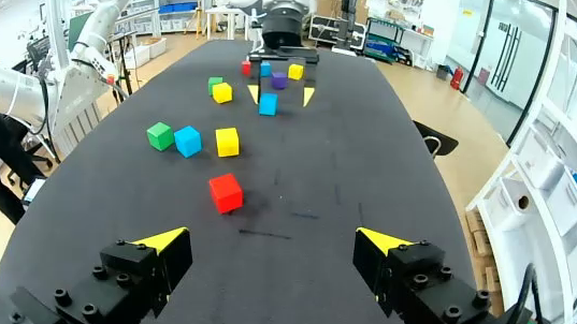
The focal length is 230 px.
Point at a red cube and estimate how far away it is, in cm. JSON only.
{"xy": [227, 192], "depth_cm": 24.4}
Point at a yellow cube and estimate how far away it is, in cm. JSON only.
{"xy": [227, 137], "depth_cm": 31.7}
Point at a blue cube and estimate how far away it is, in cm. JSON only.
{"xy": [189, 143], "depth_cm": 30.9}
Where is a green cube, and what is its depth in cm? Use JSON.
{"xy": [160, 135], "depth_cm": 30.9}
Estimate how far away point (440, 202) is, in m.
0.294
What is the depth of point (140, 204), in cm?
24.6
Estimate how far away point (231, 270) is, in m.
0.204
